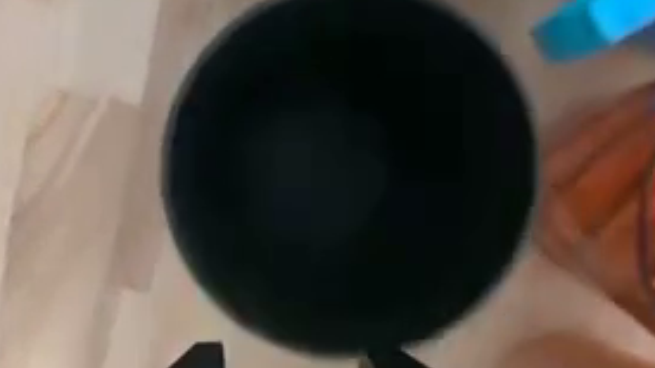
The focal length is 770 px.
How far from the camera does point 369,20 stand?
0.176 meters

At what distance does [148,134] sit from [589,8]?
18.3cm

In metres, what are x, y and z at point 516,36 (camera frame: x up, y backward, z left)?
(0.060, -0.334, -0.076)

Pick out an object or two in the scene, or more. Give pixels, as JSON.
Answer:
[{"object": "tall black cup", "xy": [350, 167]}]

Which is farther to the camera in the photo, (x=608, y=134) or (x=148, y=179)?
(x=148, y=179)

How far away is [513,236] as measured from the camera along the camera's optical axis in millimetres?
167

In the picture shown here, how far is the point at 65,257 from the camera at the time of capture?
1.062ft

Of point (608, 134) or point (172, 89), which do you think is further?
point (172, 89)

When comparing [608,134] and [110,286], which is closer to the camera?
[608,134]

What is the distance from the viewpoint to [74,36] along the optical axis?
12.61 inches

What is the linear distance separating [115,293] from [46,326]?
0.035 m

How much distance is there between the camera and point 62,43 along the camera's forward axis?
12.60 inches

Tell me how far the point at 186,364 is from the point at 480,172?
109mm

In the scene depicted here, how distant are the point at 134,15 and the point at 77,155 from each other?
0.064 m

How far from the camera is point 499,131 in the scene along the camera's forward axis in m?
0.177

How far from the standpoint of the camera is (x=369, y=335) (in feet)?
0.553

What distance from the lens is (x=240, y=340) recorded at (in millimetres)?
330

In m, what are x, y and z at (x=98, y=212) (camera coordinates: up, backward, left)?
(-0.012, -0.324, 0.100)
